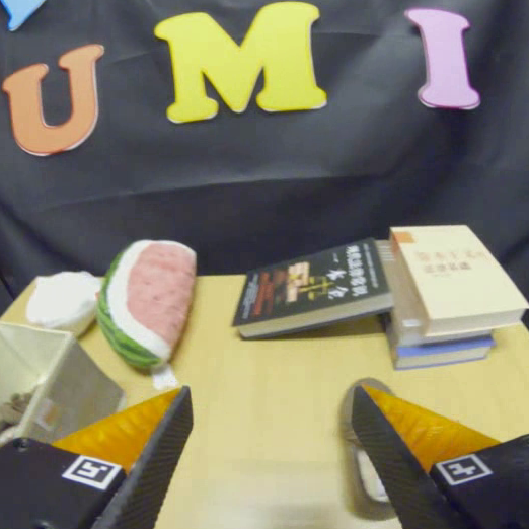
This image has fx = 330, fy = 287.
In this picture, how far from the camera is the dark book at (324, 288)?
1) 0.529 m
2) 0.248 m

1

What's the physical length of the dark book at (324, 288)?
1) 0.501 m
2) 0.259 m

2

